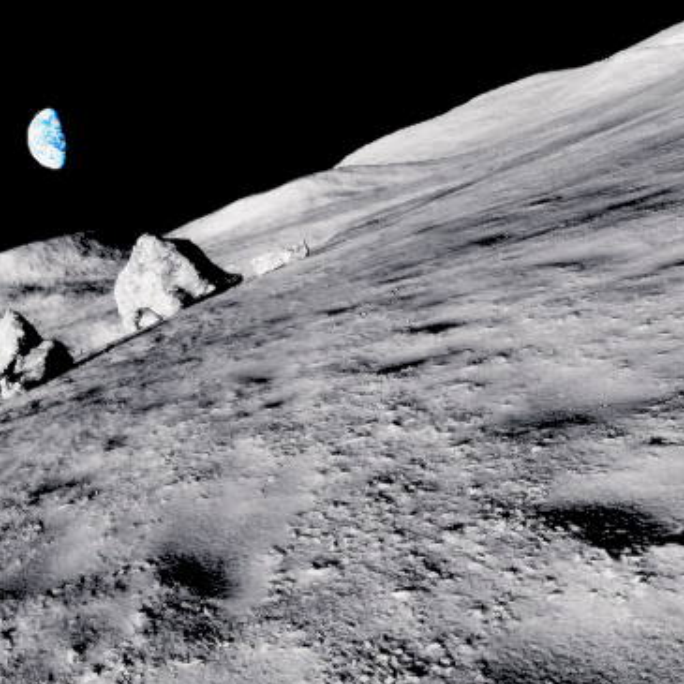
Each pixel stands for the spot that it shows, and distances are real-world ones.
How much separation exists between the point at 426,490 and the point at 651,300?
117 inches

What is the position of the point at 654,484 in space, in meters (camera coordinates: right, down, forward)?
(1.51, 0.71, 3.12)

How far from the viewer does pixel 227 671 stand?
2.71 meters

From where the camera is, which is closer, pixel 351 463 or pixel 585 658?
pixel 585 658

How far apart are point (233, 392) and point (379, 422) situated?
9.64 ft

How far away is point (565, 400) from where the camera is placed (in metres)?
4.27

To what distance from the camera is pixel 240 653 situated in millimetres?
2808

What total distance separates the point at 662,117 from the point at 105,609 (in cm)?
2295

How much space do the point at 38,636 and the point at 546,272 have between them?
6.47 m

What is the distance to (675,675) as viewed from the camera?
2.11 meters

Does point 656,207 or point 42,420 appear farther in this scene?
point 42,420

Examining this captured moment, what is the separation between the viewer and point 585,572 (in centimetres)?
269

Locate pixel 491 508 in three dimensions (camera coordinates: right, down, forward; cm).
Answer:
(80, 92, 334)

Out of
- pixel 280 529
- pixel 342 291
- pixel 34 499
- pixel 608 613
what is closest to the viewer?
pixel 608 613

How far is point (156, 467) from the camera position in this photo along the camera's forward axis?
577 cm

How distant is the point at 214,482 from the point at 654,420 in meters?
3.21

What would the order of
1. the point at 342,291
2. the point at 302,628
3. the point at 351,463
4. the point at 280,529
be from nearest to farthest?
1. the point at 302,628
2. the point at 280,529
3. the point at 351,463
4. the point at 342,291

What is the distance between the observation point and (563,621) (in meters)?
2.47

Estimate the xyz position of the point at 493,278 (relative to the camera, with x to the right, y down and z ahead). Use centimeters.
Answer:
(192, -80, 821)

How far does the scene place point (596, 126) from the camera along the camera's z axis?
1145 inches

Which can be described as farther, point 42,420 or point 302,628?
point 42,420

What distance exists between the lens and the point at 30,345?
37.2m

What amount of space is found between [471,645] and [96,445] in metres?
6.10
